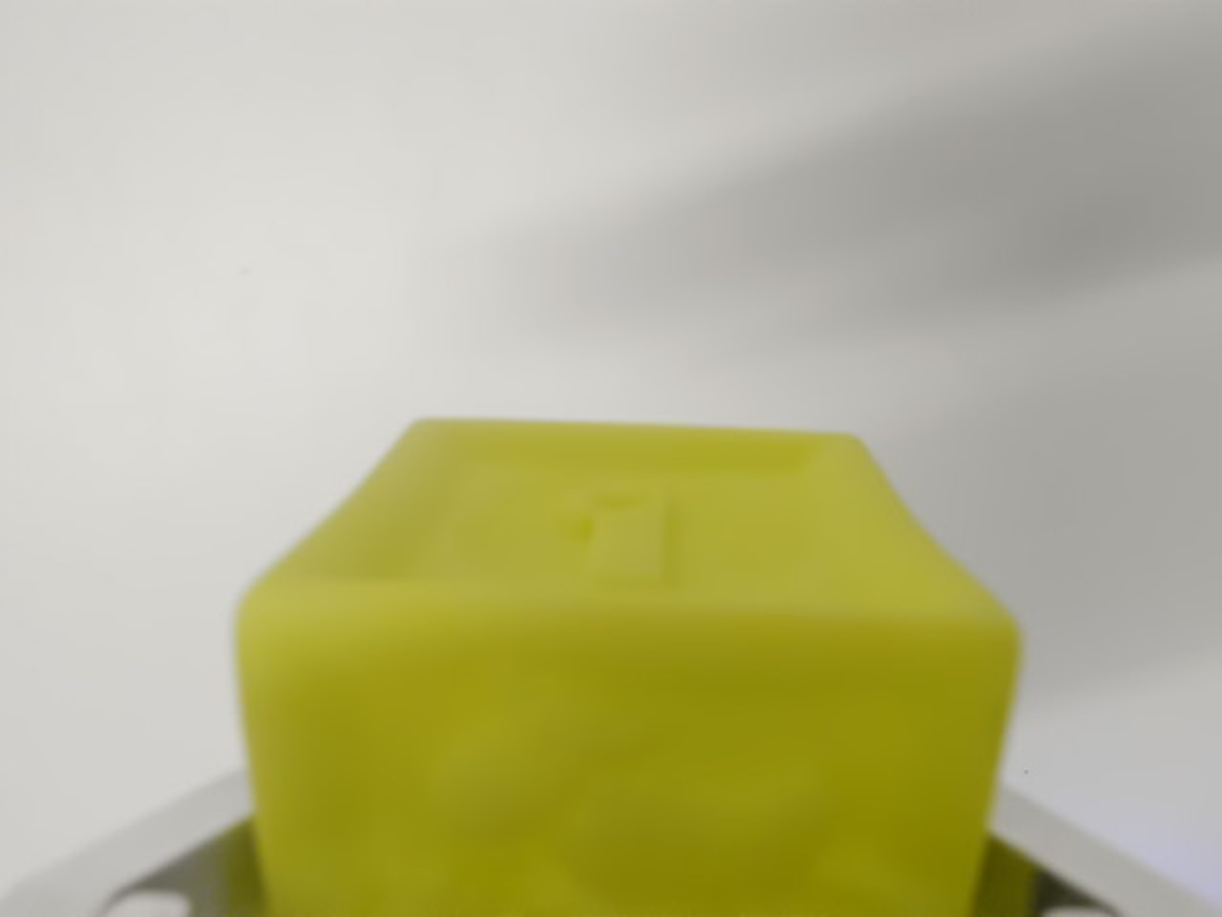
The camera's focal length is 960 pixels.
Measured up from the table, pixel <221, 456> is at 0 mm.
